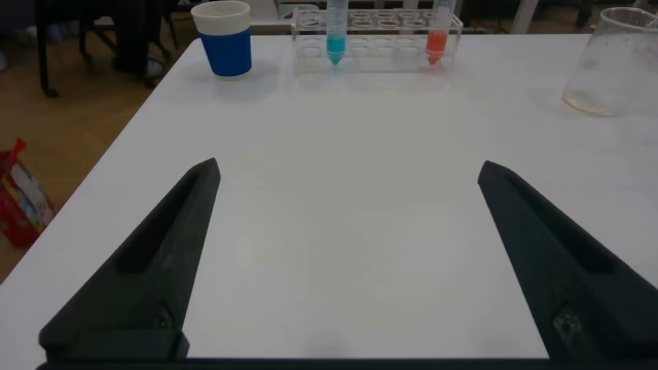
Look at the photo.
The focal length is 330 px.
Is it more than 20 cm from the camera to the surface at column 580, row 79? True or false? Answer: True.
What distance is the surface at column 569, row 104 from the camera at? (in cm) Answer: 43.1 cm.
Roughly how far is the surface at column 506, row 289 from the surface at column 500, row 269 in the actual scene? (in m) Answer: 0.016 m.
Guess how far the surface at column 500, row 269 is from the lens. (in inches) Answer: 10.1 in.
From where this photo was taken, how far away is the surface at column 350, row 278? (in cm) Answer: 25.2 cm.
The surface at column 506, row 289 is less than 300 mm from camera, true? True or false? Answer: True.
